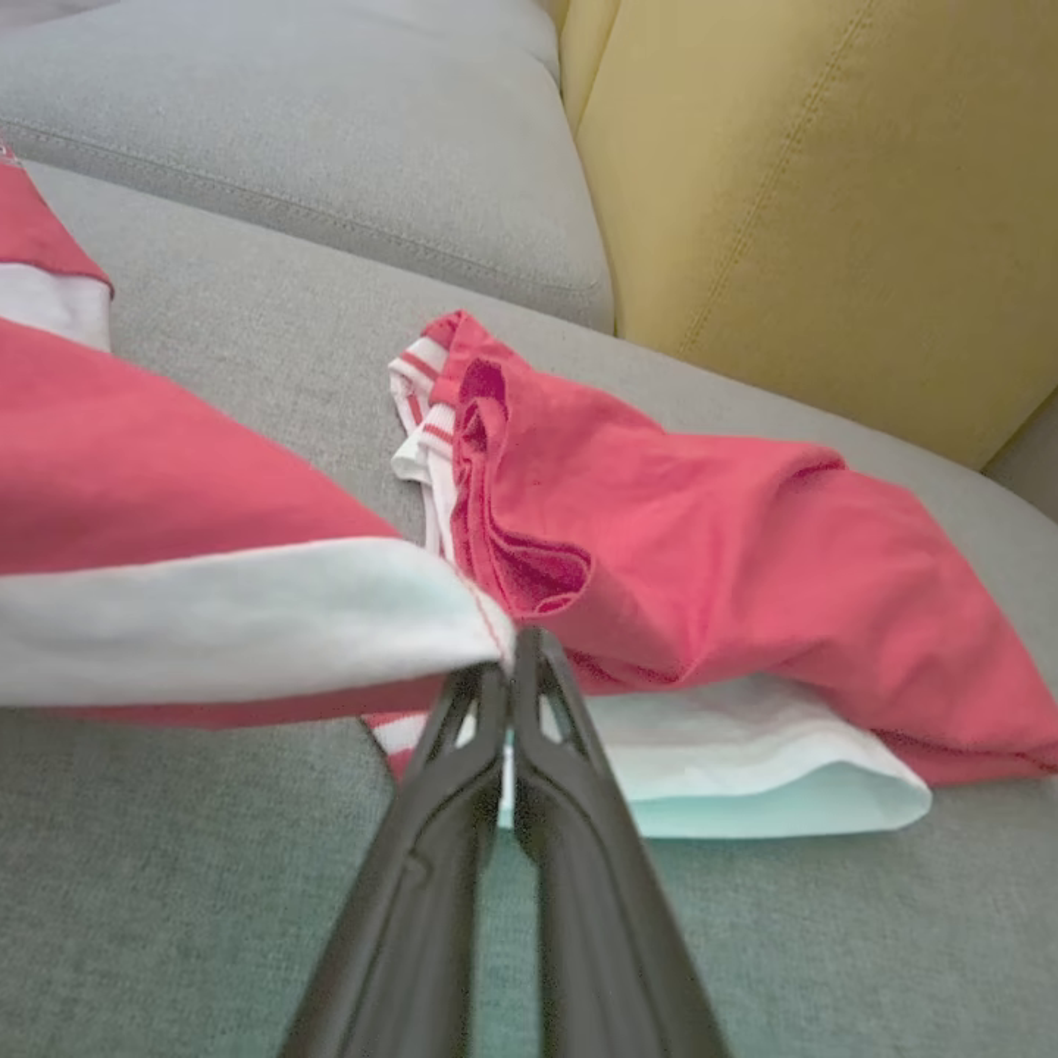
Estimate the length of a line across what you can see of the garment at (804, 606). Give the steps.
Real span ~ 21.5 cm
Edges: (395, 455), (1051, 698)
Apparent span = sqrt((1051 - 395)**2 + (698 - 455)**2) = 700 px
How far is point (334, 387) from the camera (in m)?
0.25
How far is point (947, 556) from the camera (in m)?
0.25
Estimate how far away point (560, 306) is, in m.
0.57
